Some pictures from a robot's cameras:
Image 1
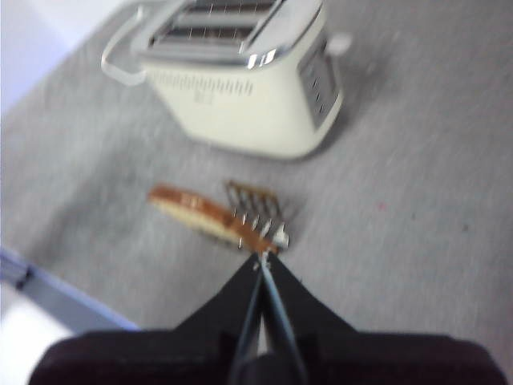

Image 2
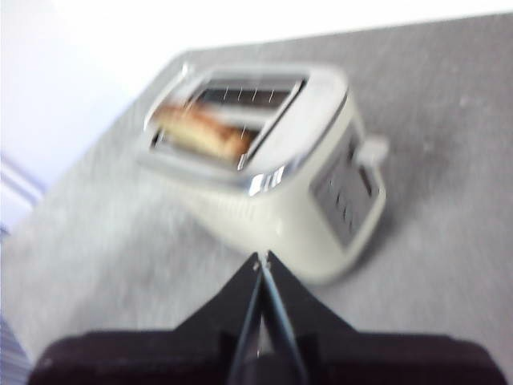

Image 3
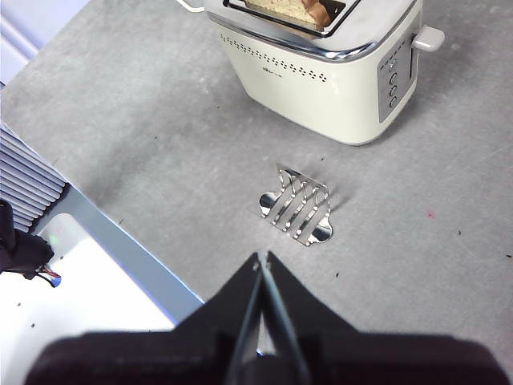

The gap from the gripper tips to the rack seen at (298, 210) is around thirty-seven centimetres.
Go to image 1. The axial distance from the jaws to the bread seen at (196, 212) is twenty centimetres.
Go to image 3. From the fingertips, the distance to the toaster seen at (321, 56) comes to thirty centimetres.
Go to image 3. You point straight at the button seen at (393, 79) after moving fifteen centimetres right and four centimetres up.
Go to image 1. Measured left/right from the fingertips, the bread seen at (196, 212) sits six centimetres left.
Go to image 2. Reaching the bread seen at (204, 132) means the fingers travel five centimetres left, zero centimetres up and twenty-three centimetres forward.
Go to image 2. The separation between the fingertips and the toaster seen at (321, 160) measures twenty centimetres.
